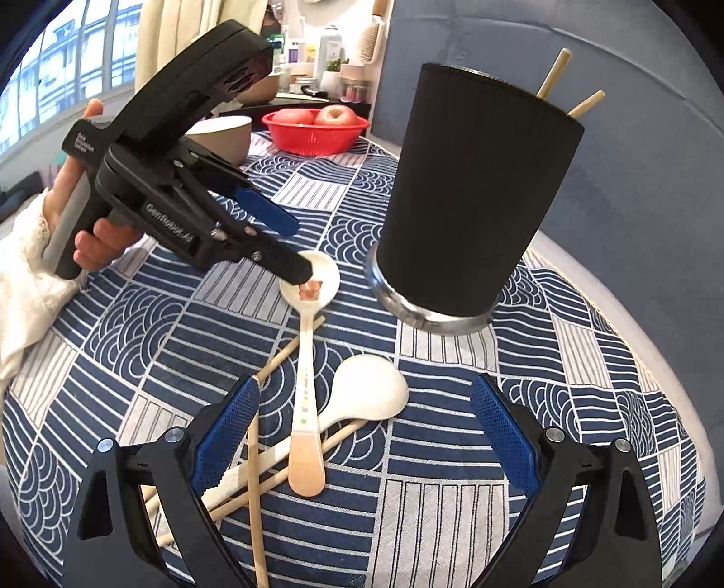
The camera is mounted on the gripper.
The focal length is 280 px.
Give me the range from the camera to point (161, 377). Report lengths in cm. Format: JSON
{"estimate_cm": 13.1}
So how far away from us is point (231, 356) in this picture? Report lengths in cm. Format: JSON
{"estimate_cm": 15.1}
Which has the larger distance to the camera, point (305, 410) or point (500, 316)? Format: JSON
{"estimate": "point (500, 316)"}
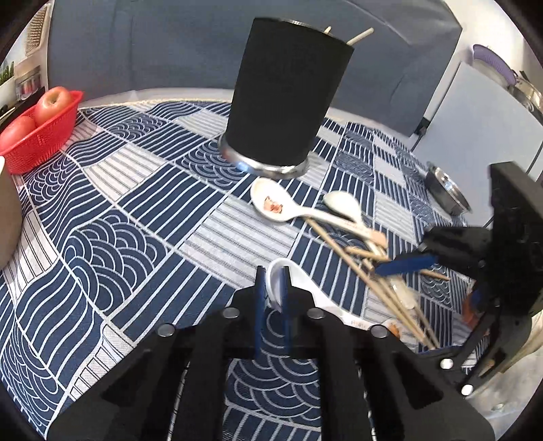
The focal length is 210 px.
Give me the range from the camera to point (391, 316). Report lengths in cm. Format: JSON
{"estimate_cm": 14.9}
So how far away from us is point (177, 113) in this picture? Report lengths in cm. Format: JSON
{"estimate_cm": 27.0}
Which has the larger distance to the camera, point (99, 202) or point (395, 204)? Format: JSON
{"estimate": "point (395, 204)"}
